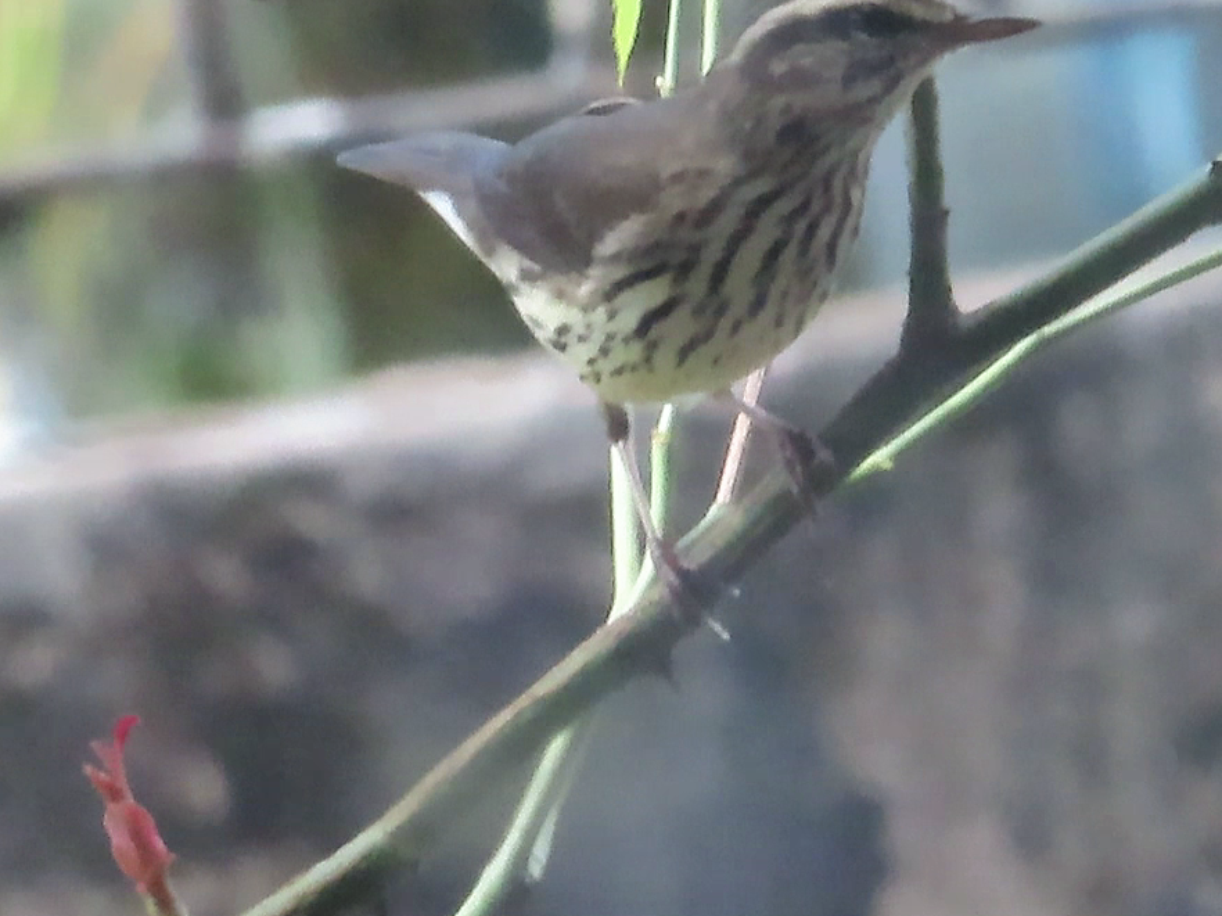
| the bird z distance from camera | 0.476 m |
| the surface at (753, 191) to the bird near (694, 203) straight line | 0.011 m |
| Euclidean distance the surface at (638, 140) to the surface at (794, 137) | 0.034 m |
| the surface at (753, 191) depth estimate | 0.471 m |
| the surface at (638, 140) depth | 0.482 m |
| the surface at (707, 135) range from camera | 0.469 m |
| the surface at (794, 137) range from camera | 0.460 m |
